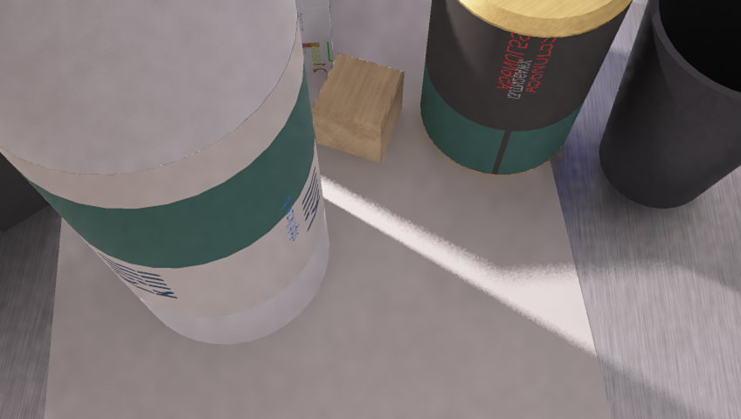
1. The cube at <358, 106> is how far from the camera in cm? Roughly is fine. Tell me briefly.
The camera is 32 centimetres from the cube at <358, 106>.
2. Compare pixel <167, 94> with pixel <734, 40>: which one is closer to the camera? Tell me briefly.
Pixel <167, 94> is nearer.
3. How far does pixel <204, 119> sit from the cube at <358, 106> in cm? Roughly is fine. Tell me briefly.
16 centimetres or so.
